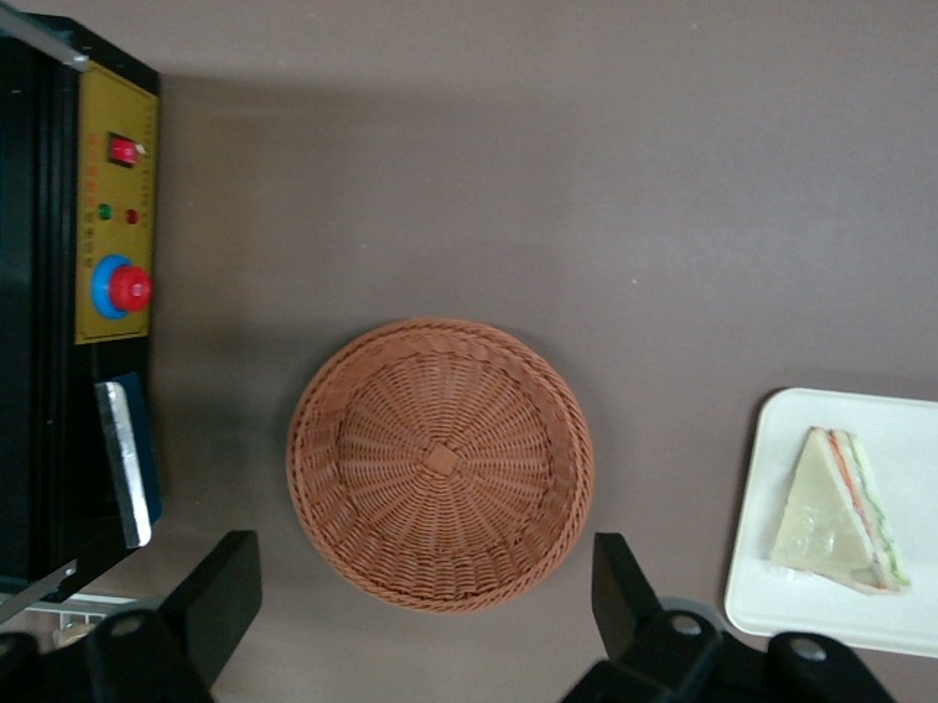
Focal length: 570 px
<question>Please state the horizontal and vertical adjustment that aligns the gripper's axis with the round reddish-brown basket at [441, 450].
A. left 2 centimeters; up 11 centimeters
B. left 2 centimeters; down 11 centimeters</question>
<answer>B. left 2 centimeters; down 11 centimeters</answer>
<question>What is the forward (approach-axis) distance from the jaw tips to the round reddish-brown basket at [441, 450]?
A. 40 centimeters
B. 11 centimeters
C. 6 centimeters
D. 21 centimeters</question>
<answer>A. 40 centimeters</answer>
